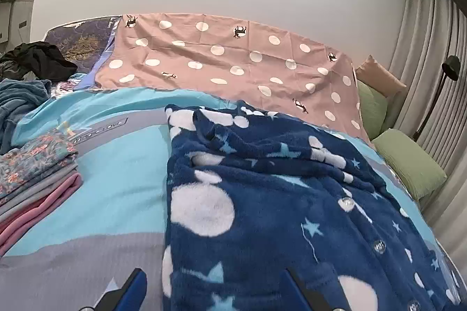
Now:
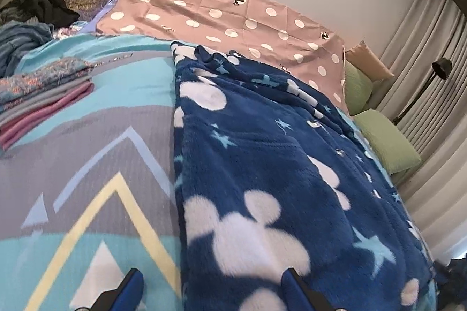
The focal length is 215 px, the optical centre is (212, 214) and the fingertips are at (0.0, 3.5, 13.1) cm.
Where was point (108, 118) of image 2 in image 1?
[90, 256]
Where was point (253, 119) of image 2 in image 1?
[269, 238]
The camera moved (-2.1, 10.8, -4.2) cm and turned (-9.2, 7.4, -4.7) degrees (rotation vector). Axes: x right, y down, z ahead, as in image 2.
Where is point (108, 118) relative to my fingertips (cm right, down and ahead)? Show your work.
Match in image 1: (90, 256)
Lens distortion: too large to triangulate
Depth by eye ≈ 20.2 cm
Right of the camera ≈ -11.5 cm
Down from the camera ≈ -10.8 cm
From the fingertips = (right, down, depth) - fingertips = (-11.5, -10.8, 20.2) - (0.0, 3.5, 13.1) = (-11.5, -14.3, 7.1) cm
Is that point where the fingertips would close? no
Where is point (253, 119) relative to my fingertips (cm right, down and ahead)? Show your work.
Match in image 1: (269, 238)
Lens distortion: too large to triangulate
Depth by eye ≈ 22.5 cm
Right of the camera ≈ 4.7 cm
Down from the camera ≈ -10.9 cm
From the fingertips = (right, down, depth) - fingertips = (4.7, -10.9, 22.5) - (0.0, 3.5, 13.1) = (4.7, -14.4, 9.4) cm
Is that point where the fingertips would close? no
